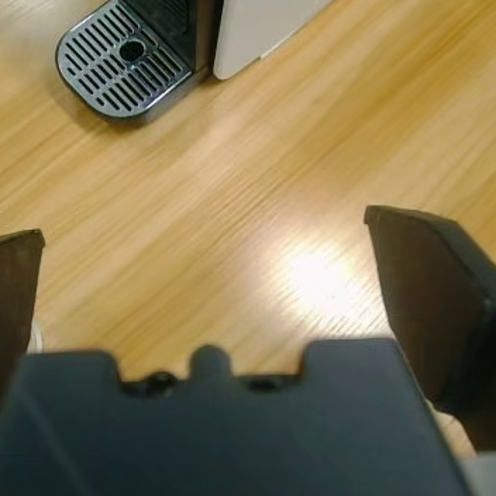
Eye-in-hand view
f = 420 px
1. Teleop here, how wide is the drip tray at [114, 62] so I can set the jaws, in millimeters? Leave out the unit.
83
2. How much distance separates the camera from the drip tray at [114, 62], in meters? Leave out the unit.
0.302
